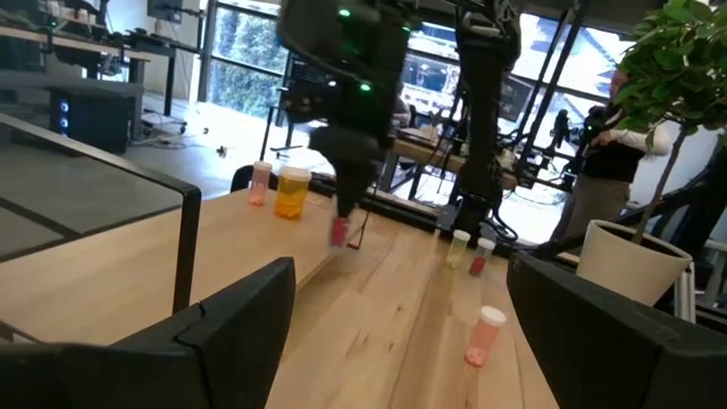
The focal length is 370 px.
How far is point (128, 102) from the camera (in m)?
3.06
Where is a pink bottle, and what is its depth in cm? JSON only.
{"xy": [493, 318], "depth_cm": 38.3}
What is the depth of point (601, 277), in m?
0.55
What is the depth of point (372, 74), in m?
0.34
